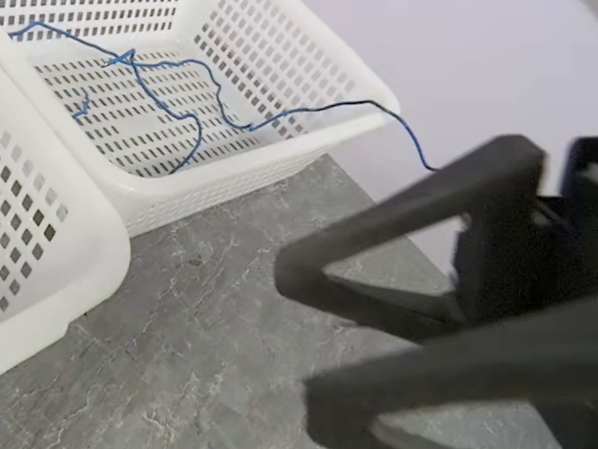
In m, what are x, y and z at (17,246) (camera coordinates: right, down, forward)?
(-0.150, 0.011, 0.301)

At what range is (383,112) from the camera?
54.1cm

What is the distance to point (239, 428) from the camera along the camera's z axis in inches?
15.20

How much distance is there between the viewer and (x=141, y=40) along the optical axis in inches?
23.33

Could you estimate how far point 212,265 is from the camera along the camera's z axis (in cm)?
46.5

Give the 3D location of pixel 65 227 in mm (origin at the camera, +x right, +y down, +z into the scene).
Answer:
(-116, 1, 287)

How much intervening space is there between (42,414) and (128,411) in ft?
0.172

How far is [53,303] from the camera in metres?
0.233

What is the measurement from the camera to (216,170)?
361mm

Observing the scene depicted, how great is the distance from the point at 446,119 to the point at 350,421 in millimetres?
576

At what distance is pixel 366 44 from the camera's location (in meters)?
0.703

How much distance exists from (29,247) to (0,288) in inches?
1.30

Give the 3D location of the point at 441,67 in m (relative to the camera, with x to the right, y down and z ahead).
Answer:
(0.130, -0.146, 0.675)

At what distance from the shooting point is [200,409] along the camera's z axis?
1.237ft

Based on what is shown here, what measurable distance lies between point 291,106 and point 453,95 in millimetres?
169

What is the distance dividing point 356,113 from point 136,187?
0.309 m

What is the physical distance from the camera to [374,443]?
5.63 inches

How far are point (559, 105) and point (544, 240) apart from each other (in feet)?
1.564
